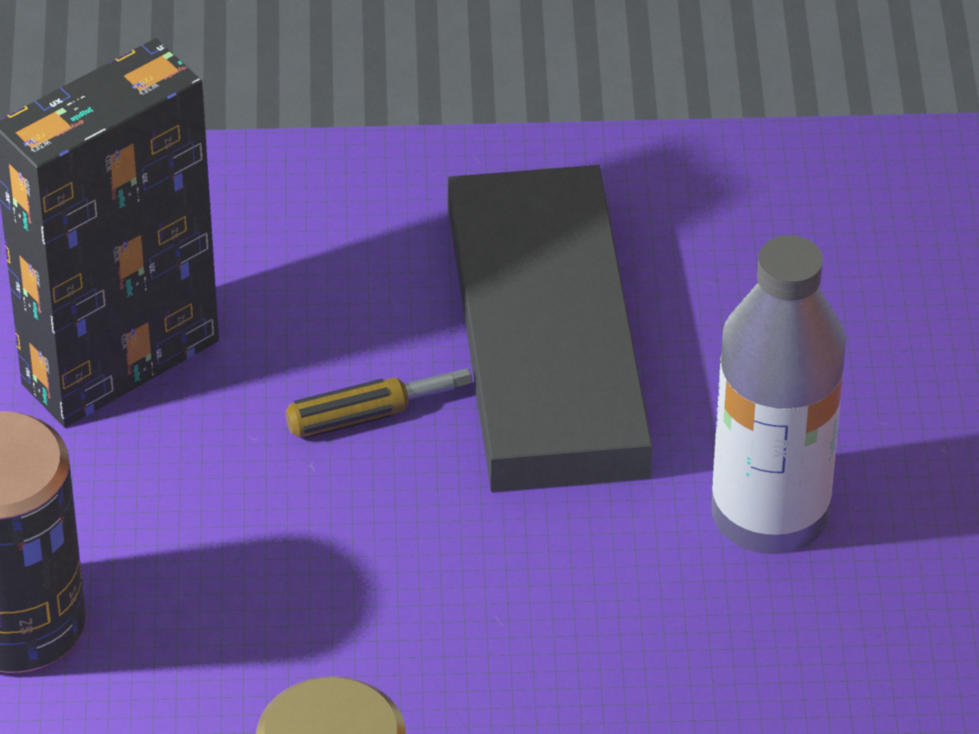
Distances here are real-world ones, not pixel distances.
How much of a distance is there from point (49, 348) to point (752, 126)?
1.389ft

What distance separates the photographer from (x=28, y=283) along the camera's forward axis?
6.808 ft

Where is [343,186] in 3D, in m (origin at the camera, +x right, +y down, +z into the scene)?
(-0.078, -0.096, 2.249)

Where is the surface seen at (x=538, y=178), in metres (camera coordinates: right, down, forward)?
(0.025, -0.099, 2.217)

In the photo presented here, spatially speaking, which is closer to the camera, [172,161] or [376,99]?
[172,161]

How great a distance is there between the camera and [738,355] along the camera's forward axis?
1992 millimetres

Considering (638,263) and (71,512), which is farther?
(638,263)

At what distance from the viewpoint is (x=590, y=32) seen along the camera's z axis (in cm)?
363.1

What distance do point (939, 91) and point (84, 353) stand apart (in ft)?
5.265

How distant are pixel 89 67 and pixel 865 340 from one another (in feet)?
5.054

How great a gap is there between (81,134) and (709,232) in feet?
1.250

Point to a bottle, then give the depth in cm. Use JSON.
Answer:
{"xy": [778, 404], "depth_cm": 199.7}

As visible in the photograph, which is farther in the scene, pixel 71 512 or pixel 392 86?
pixel 392 86

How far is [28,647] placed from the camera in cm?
200.8

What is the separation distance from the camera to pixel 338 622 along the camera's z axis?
204.8 centimetres

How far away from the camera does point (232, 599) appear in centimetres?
205.7

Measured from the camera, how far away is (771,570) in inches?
81.52

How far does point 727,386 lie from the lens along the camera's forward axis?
6.603 feet
